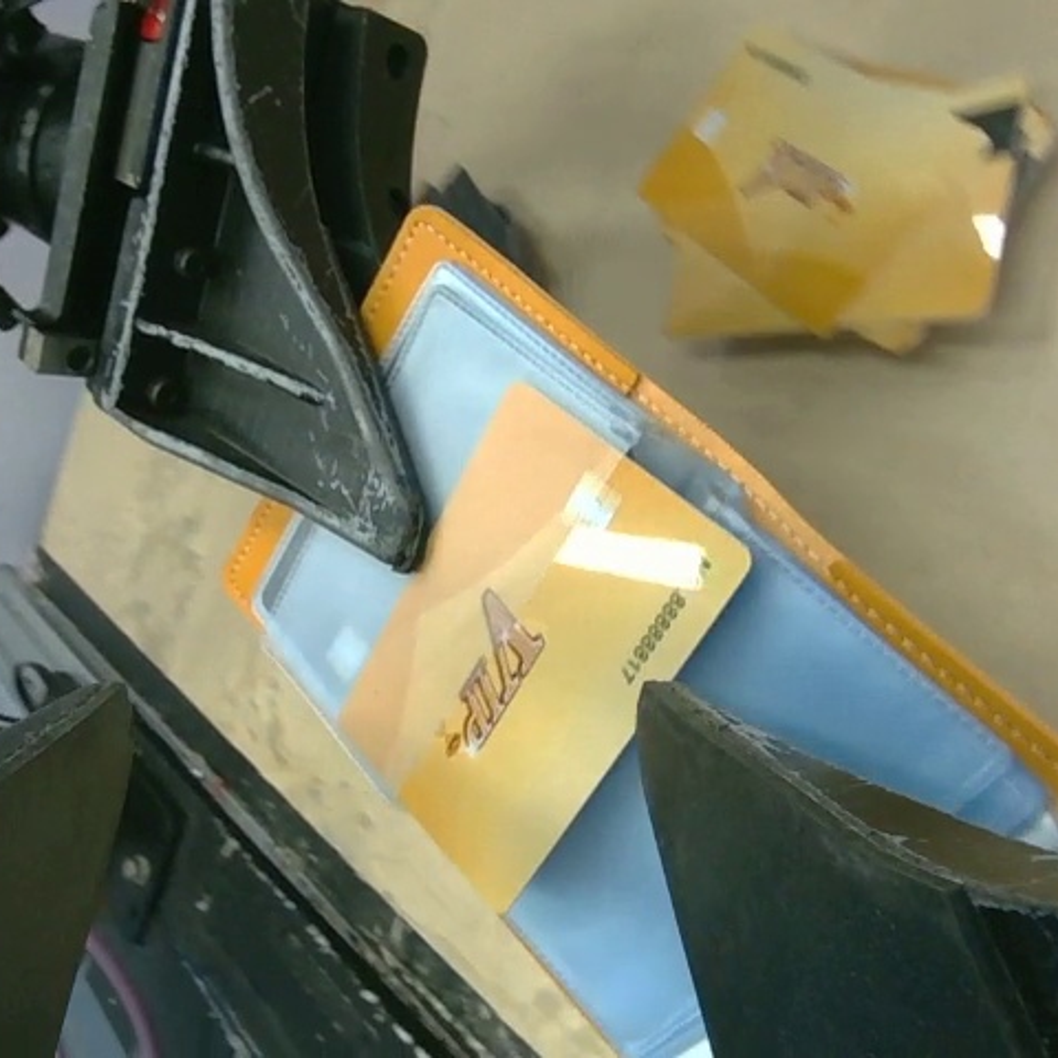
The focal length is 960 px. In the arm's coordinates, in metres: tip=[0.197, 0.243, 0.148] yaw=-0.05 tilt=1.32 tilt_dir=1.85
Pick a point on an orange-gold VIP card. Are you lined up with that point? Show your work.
Orange-gold VIP card: pixel (563, 600)
Going straight down, the gripper lands at: (524, 731)
Offset right in the image ~ 0.014 m
Offset up in the image ~ 0.020 m
Image right, in the arm's axes = (cos(yaw), sin(yaw)) = (cos(-0.05), sin(-0.05)) = (0.999, -0.050)
Image up, in the arm's axes = (-sin(yaw), cos(yaw)) = (0.050, 0.999)
Move = offset right * image right + offset up * image up = 0.014 * (0.999, -0.050) + 0.020 * (0.050, 0.999) = (0.015, 0.019) m
Target = tip + move = (0.197, 0.243) + (0.015, 0.019) = (0.212, 0.262) m
Length of the move = sqrt(0.015**2 + 0.019**2) = 0.024 m
Lined up (within 0.02 m)? 0.024 >= 0.02, so no
